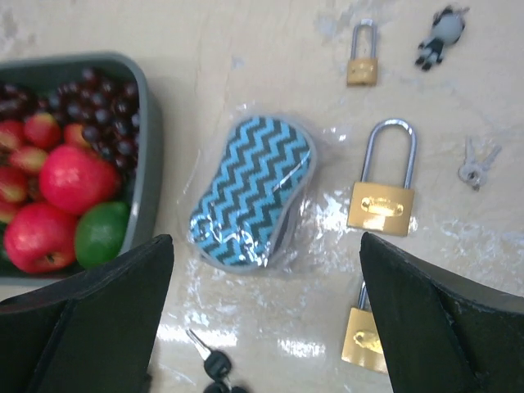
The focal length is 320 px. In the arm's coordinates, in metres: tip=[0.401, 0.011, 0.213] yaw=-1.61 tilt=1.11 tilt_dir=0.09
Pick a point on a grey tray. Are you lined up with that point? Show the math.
Grey tray: at (42, 74)
Spot straight below the gripper: (313, 257)
Offset right in the picture ≈ -0.312 m
Offset up in the picture ≈ 0.217 m
Picture right, in the arm's axes = (cos(yaw), sin(yaw)) = (cos(-1.61), sin(-1.61)) = (-0.039, -0.999)
Picture up, in the arm's axes = (-sin(yaw), cos(yaw)) = (0.999, -0.039)
Move = offset right · picture right + offset up · picture up = -0.312 · (-0.039, -0.999) + 0.217 · (0.999, -0.039) = (0.229, 0.303) m
Target = tip + move = (0.401, 0.011) + (0.229, 0.303) = (0.630, 0.314) m
Length of the move = √(0.229² + 0.303²) = 0.380 m
Lined up (within 0.02 m)? 0.380 ≥ 0.02, so no
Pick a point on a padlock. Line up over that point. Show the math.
Padlock: at (381, 208)
Spot straight below the gripper: (313, 257)
Offset right in the picture ≈ 0.067 m
Offset up in the picture ≈ 0.046 m
Picture right, in the arm's axes = (cos(yaw), sin(yaw)) = (cos(-1.61), sin(-1.61)) = (-0.039, -0.999)
Picture up, in the arm's axes = (-sin(yaw), cos(yaw)) = (0.999, -0.039)
Move = offset right · picture right + offset up · picture up = 0.067 · (-0.039, -0.999) + 0.046 · (0.999, -0.039) = (0.043, -0.069) m
Target = tip + move = (0.401, 0.011) + (0.043, -0.069) = (0.444, -0.058) m
Length of the move = √(0.043² + (-0.069)²) = 0.081 m
Already lined up (within 0.02 m)? 0.081 ≥ 0.02, so no
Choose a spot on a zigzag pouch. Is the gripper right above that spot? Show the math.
Zigzag pouch: at (242, 220)
Spot straight below the gripper: (313, 257)
Offset right in the picture ≈ -0.055 m
Offset up in the picture ≈ 0.031 m
Picture right, in the arm's axes = (cos(yaw), sin(yaw)) = (cos(-1.61), sin(-1.61)) = (-0.039, -0.999)
Picture up, in the arm's axes = (-sin(yaw), cos(yaw)) = (0.999, -0.039)
Move = offset right · picture right + offset up · picture up = -0.055 · (-0.039, -0.999) + 0.031 · (0.999, -0.039) = (0.033, 0.054) m
Target = tip + move = (0.401, 0.011) + (0.033, 0.054) = (0.434, 0.065) m
Length of the move = √(0.033² + 0.054²) = 0.063 m
Lined up (within 0.02 m)? 0.063 ≥ 0.02, so no
